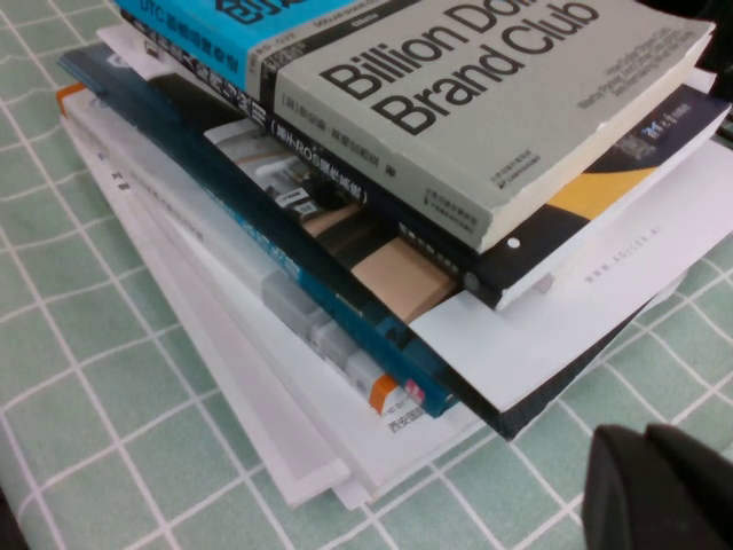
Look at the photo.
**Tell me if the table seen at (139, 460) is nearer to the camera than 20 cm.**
No

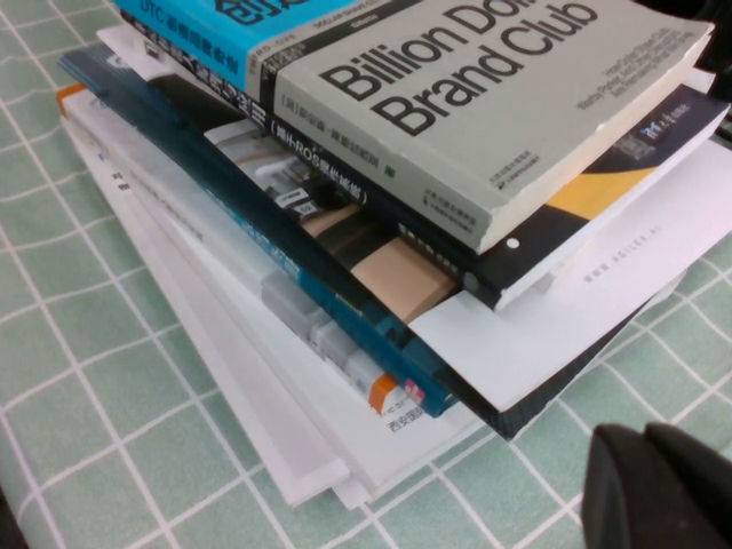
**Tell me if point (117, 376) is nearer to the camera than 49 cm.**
Yes

